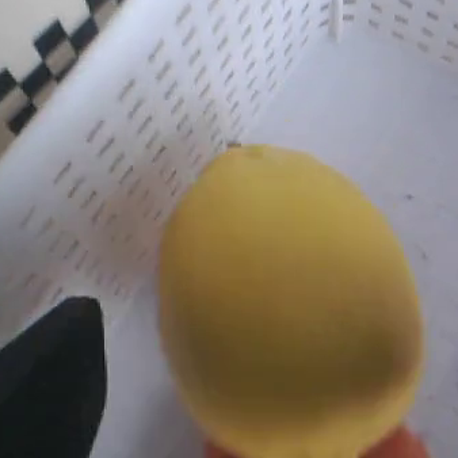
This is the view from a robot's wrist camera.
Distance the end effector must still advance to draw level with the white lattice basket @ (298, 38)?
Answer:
Around 0.105 m
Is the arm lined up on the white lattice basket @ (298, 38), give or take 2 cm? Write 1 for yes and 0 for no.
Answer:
0
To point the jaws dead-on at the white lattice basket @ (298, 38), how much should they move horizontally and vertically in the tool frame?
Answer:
Right by 0.005 m; up by 0.037 m
